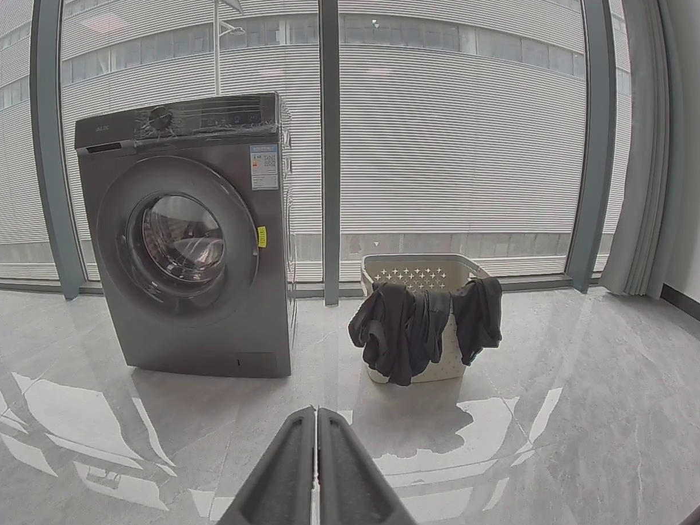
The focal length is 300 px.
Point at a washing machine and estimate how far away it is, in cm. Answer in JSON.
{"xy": [182, 183], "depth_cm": 71.6}
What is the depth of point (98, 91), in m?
1.21
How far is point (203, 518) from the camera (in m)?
0.48
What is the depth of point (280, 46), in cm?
116.0
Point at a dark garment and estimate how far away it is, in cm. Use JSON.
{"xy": [477, 303], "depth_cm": 73.8}
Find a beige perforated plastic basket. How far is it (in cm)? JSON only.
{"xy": [447, 272], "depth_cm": 99.0}
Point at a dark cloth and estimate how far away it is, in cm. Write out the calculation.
Location: (378, 327)
Endpoints: (349, 332), (407, 334)
Apparent size = √((407 - 349)² + (334 - 332)²) = 58 px
Physical size ≈ 15.3 cm
Distance = focal length × physical size / apparent size = 300 × 15.3 / 58 = 79.1 cm
